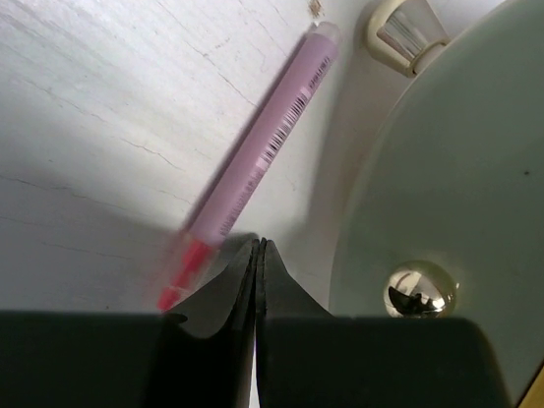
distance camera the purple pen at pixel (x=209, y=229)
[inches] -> 5.0
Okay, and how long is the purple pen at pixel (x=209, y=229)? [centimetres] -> 11.0
